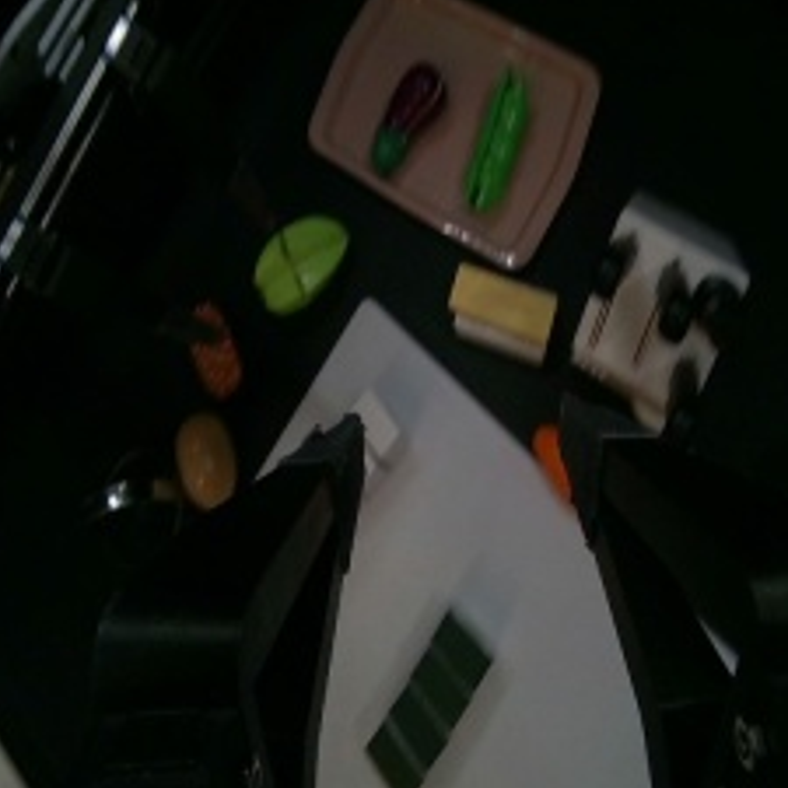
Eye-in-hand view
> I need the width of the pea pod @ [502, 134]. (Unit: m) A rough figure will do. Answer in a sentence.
The breadth of the pea pod @ [502, 134] is about 0.03 meters.
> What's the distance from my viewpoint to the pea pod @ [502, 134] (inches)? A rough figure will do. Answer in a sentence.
From the lens, the pea pod @ [502, 134] is about 17 inches away.
